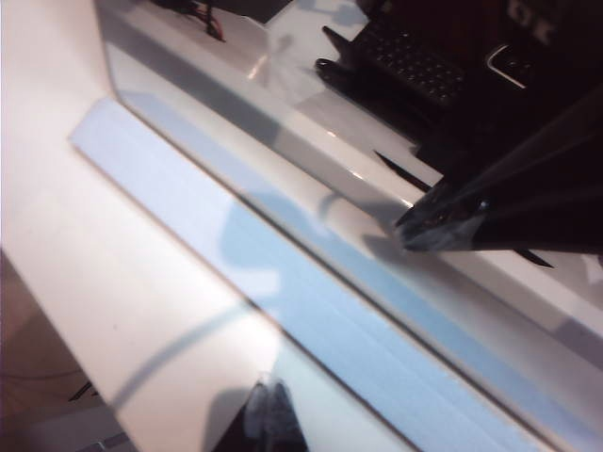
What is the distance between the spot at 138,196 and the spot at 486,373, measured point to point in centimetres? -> 10.8
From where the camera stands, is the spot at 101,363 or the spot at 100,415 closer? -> spot at 101,363
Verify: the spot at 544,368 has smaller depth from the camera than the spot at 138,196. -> yes
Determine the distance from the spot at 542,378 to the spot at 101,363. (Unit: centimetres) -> 11.9
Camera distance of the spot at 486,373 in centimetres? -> 10.5
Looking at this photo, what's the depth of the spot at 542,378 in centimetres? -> 10.3
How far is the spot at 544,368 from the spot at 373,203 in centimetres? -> 5.8
